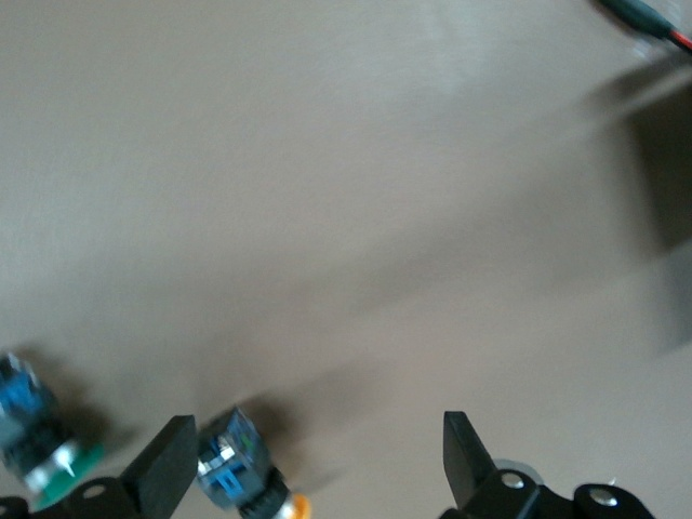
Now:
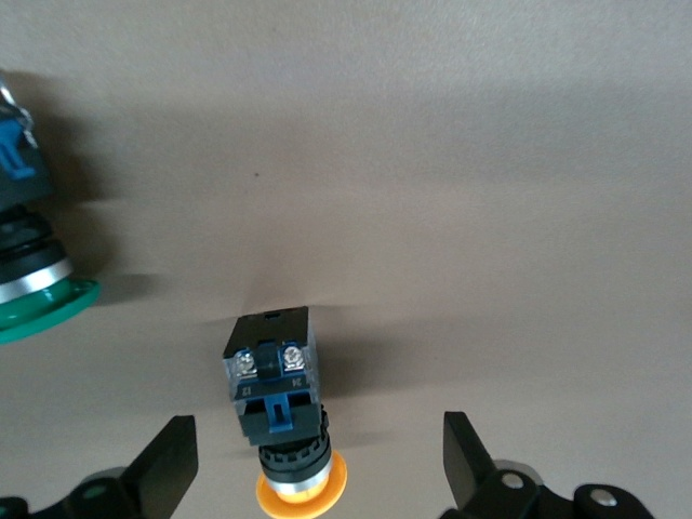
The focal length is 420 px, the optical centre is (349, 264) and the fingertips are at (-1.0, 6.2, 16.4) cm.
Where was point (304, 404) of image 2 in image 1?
[243, 472]
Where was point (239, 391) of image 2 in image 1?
[202, 481]
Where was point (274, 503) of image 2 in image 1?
out of view
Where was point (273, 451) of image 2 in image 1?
[245, 511]
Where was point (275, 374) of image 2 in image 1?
[218, 461]
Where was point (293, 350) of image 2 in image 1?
[222, 440]
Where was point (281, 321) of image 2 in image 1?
[218, 423]
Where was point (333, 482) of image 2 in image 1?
[300, 516]
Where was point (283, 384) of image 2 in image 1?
[225, 465]
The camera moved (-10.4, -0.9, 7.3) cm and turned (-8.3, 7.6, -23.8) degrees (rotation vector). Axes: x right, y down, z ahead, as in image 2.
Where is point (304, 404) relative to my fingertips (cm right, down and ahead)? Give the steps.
In image 1: (243, 472)
Lens distortion: small
With the camera's turn undone = (243, 472) rotated by (8.3, -7.6, 23.8) degrees = (126, 341)
Parallax in x = 126 - 304 = -178 px
Pixels from centre = 126 - 349 = -223 px
Depth = (focal length * move right - pixels from centre * move ahead) / parallax = (420 * (-10.4) - (-223) * 7.3) / (-178) = (-4368 - (-1627.9)) / (-178) = -2740.1 / (-178) = 15.4 cm
Right of the camera = (x - centre x) * depth / focal length = (304 - 349) * 15.4 / 420 = -1.6 cm
Down from the camera = (y - centre y) * depth / focal length = (404 - 264) * 15.4 / 420 = 5.1 cm
From the fingertips = (right, down, depth) - fingertips = (-1.6, 5.1, 15.4) - (-1.0, 6.2, 16.4) = (-0.6, -1.1, -1.0) cm
If I closed now, would that point be between the fingertips? maybe
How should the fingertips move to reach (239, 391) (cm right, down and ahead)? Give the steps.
In image 1: (202, 481)
Lens distortion: small
With the camera's turn undone = (202, 481) rotated by (8.3, -7.6, 23.8) degrees = (81, 334)
Parallax in x = 81 - 239 = -158 px
Pixels from centre = 81 - 349 = -268 px
Depth = (focal length * move right - pixels from centre * move ahead) / parallax = (420 * (-10.4) - (-268) * 7.3) / (-158) = (-4368 - (-1956.4)) / (-158) = -2411.6 / (-158) = 15.3 cm
Right of the camera = (x - centre x) * depth / focal length = (239 - 349) * 15.3 / 420 = -4.0 cm
Down from the camera = (y - centre y) * depth / focal length = (391 - 264) * 15.3 / 420 = 4.6 cm
From the fingertips = (right, down, depth) - fingertips = (-4.0, 4.6, 15.3) - (-1.0, 6.2, 16.4) = (-3.0, -1.6, -1.1) cm
If I closed now, would that point be between the fingertips? maybe
